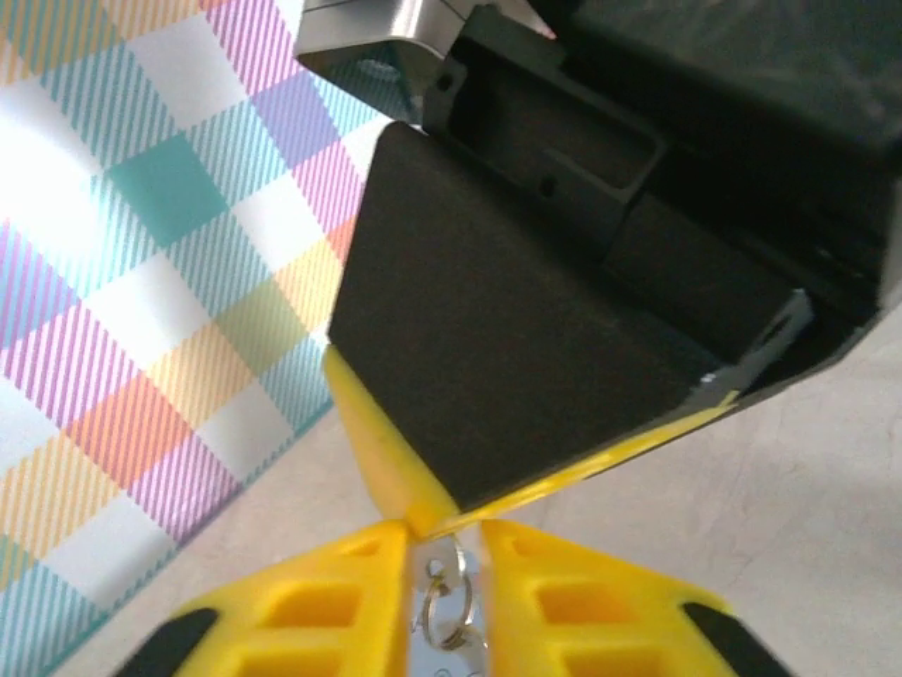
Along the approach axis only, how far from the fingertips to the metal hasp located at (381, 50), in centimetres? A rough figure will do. 7 cm
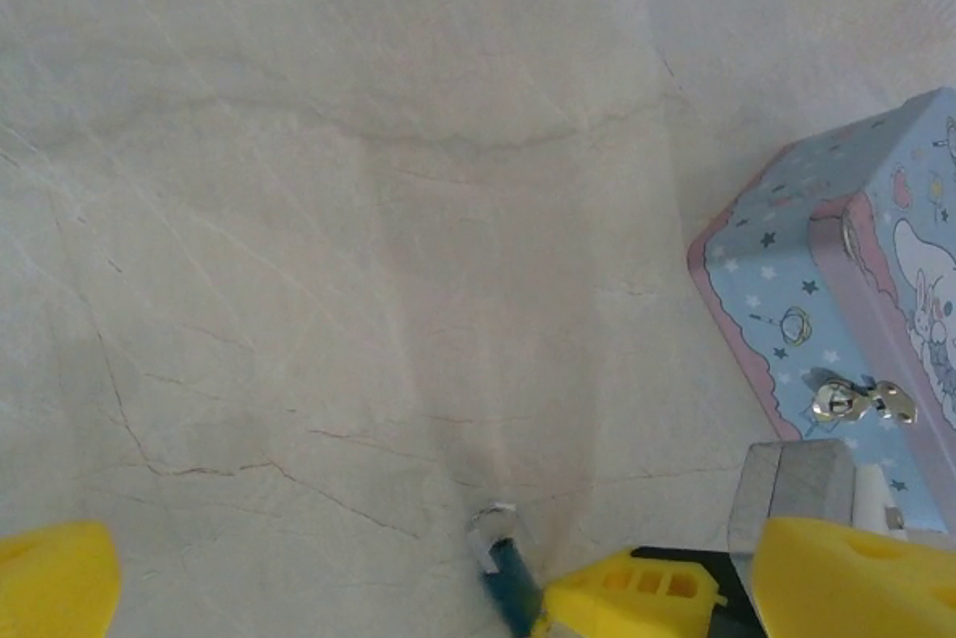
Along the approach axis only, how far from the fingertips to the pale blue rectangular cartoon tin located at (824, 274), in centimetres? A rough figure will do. 16 cm
